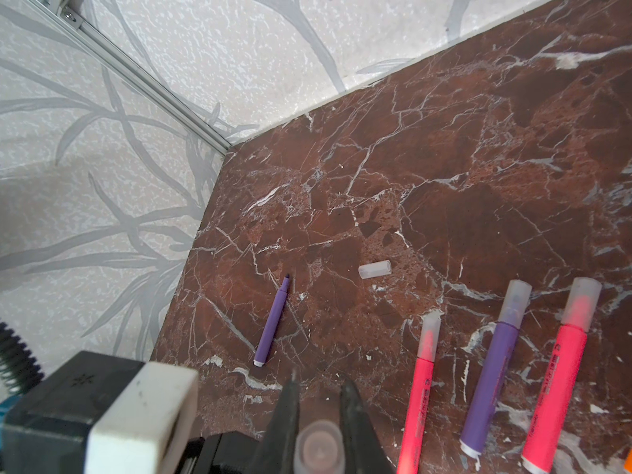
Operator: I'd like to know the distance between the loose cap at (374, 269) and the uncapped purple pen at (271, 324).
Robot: My estimate is 0.164 m.
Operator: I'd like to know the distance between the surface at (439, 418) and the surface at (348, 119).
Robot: My estimate is 0.417 m.
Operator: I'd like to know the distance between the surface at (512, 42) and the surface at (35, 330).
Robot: My estimate is 0.848 m.
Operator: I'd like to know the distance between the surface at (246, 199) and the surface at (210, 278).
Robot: My estimate is 0.169 m.
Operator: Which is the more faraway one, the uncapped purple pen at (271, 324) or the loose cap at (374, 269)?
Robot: Looks like the uncapped purple pen.
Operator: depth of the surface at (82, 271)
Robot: About 0.526 m.
